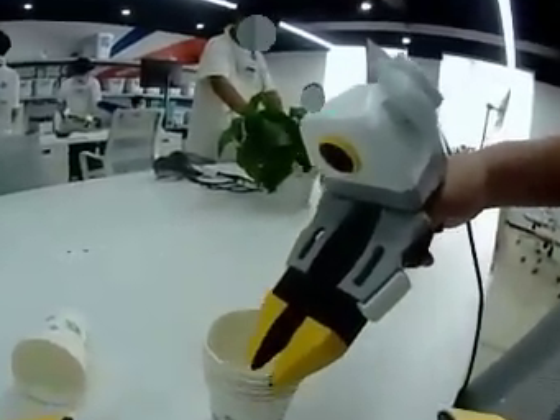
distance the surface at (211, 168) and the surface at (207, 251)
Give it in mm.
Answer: About 837 mm apart.
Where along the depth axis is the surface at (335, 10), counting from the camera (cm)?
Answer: The surface at (335, 10) sits about 494.3 cm away.
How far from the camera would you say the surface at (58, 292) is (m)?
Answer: It's 0.409 m away.
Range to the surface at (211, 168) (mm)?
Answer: Estimated at 1401 mm.
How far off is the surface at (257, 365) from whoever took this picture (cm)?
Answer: Roughly 20.8 cm from the viewpoint.
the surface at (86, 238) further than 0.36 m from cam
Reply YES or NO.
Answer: YES.
